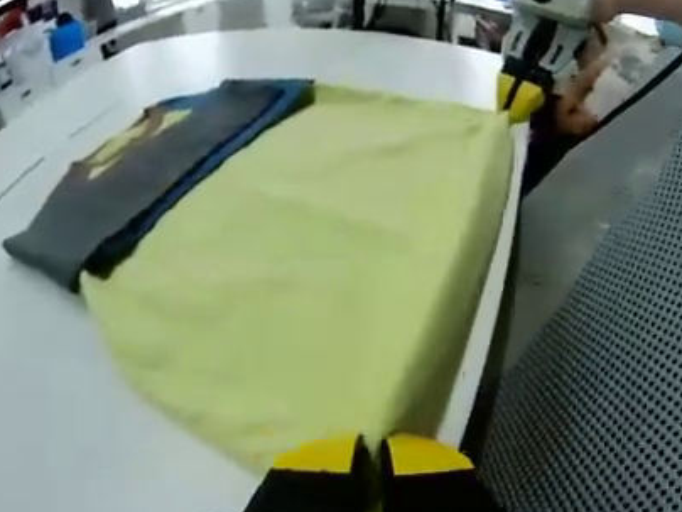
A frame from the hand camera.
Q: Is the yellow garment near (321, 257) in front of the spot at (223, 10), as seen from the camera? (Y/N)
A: Y.
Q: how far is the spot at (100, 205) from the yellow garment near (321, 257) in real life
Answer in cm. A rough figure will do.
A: 20 centimeters.
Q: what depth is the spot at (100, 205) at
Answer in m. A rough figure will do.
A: 0.25 meters.
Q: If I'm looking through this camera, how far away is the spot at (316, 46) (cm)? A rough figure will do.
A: 56 centimeters.
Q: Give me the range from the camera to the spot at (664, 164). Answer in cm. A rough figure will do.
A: 11 centimeters.
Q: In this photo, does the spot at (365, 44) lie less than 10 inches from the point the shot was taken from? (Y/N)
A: N.
